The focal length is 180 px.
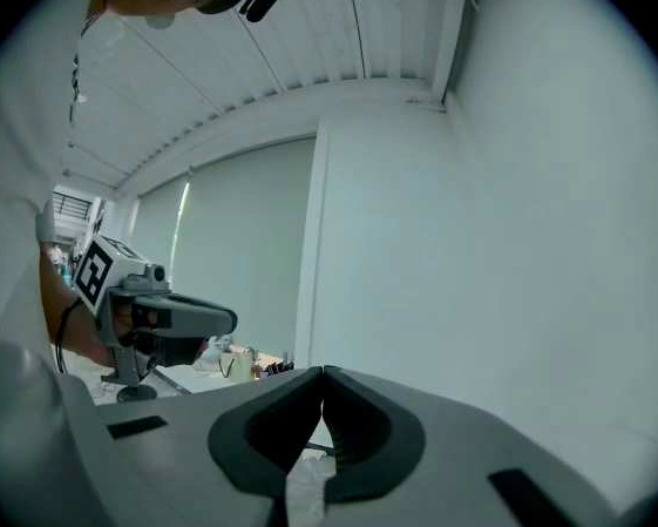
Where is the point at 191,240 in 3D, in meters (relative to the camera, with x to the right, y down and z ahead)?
(-1.460, -0.273, 1.596)

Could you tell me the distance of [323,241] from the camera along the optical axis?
1.13 m

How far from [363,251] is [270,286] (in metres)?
0.74

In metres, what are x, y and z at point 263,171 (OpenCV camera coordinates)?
(-0.595, -0.849, 1.480)

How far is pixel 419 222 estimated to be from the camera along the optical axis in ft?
3.33

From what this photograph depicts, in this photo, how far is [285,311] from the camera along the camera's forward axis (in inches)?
49.21

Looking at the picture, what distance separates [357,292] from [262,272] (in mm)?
767

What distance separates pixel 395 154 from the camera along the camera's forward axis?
3.653 ft

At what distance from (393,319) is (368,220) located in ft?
2.05

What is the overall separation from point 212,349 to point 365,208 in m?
1.61

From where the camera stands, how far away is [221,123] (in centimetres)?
140.8

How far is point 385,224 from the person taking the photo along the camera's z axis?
106.0 cm

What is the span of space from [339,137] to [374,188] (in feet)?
1.77

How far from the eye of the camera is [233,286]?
1.39 meters

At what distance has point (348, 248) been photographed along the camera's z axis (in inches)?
42.85

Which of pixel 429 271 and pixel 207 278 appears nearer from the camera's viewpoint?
pixel 429 271

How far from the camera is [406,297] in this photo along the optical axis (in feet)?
3.18

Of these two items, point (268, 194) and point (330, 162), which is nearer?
point (330, 162)

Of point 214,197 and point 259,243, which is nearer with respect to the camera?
point 259,243

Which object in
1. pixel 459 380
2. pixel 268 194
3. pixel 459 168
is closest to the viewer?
pixel 459 380

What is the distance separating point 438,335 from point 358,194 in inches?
39.48

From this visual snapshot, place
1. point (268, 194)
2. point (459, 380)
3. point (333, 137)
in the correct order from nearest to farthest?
1. point (459, 380)
2. point (333, 137)
3. point (268, 194)

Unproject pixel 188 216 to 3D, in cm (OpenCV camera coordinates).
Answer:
(-158.9, -56.0, 166.2)
